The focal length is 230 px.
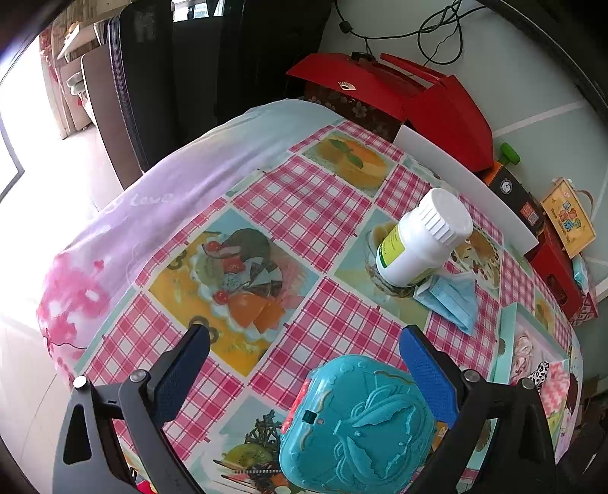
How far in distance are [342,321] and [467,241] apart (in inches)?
9.80

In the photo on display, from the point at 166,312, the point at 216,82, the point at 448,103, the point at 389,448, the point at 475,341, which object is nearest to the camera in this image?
the point at 389,448

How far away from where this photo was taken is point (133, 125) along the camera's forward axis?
1.164ft

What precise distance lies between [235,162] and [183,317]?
0.638ft

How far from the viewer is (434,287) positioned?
218 mm

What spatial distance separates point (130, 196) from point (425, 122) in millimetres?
510

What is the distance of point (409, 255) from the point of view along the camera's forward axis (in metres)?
0.19

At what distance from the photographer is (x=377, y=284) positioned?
231 millimetres

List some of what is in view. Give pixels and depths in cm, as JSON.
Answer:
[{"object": "worktop", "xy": [304, 198], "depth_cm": 25.9}, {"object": "pale purple cloth", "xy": [151, 212], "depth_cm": 21.1}]

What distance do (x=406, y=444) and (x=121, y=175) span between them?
0.96 metres

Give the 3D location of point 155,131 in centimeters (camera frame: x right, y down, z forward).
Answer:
(-35.4, -31.0, 41.2)

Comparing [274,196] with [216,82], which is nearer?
[274,196]

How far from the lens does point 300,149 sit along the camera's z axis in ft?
0.99

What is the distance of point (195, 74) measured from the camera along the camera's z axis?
46.2 centimetres

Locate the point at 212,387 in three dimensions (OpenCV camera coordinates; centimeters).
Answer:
(-7.1, 10.0, 15.6)

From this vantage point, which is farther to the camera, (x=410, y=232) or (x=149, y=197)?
(x=149, y=197)

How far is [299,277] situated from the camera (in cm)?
21.7

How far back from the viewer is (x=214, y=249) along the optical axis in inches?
8.09
